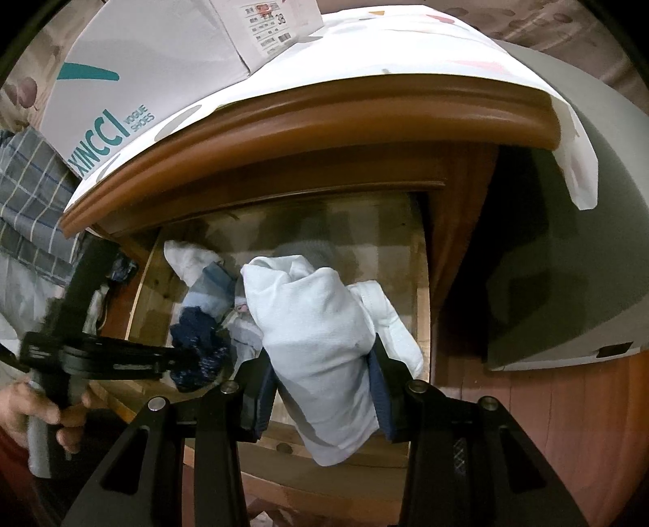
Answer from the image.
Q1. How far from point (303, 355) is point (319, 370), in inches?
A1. 0.4 inches

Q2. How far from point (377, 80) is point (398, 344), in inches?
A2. 4.5 inches

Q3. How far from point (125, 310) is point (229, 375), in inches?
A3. 34.3 inches

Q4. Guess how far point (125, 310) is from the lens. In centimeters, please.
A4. 77.1 centimeters

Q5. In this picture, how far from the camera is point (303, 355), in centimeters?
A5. 9.1 centimeters

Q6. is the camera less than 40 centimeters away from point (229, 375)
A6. yes

